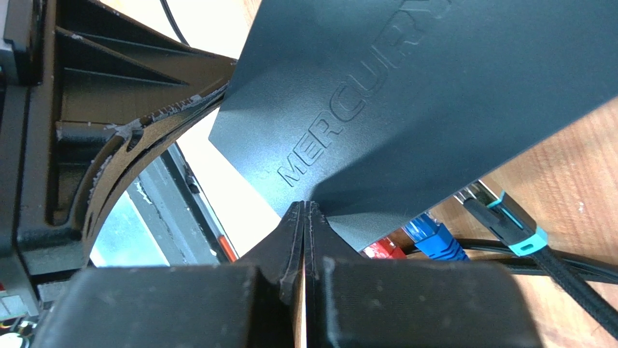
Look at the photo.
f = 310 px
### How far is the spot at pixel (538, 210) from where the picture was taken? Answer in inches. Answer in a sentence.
The camera sees the spot at pixel (538, 210) at a depth of 4.6 inches.

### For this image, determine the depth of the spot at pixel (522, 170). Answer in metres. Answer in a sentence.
The spot at pixel (522, 170) is at a depth of 0.114 metres.

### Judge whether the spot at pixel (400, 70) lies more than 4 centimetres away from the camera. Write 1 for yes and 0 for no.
1

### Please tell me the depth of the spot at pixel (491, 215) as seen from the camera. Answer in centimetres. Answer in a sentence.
The camera sees the spot at pixel (491, 215) at a depth of 10.6 centimetres.

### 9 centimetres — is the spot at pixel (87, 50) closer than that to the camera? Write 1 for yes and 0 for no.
0

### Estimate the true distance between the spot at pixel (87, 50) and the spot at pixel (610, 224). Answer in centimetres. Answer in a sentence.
The segment joining the spot at pixel (87, 50) and the spot at pixel (610, 224) has a length of 19.2 centimetres.

